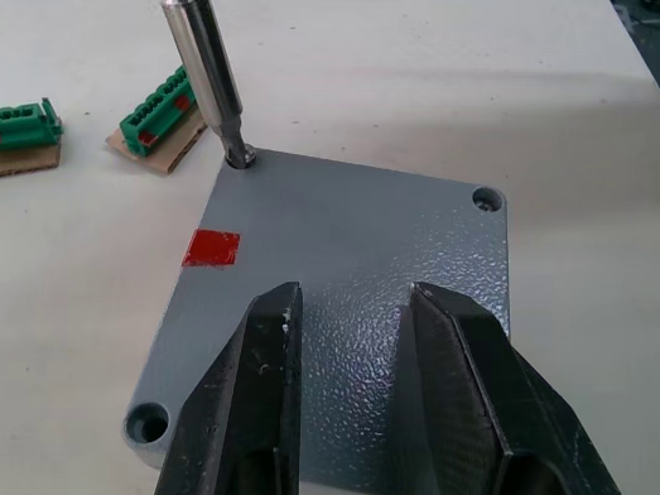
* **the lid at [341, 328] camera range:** 10.4 cm
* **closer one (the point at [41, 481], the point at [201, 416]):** The point at [201, 416]
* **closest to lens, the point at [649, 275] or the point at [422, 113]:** The point at [649, 275]
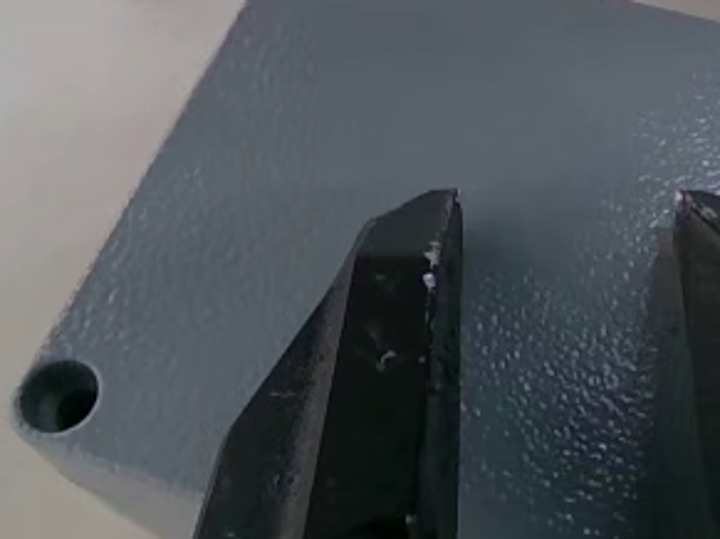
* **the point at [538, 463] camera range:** 9.4 cm
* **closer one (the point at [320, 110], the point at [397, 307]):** The point at [397, 307]
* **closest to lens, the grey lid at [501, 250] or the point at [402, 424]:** The point at [402, 424]
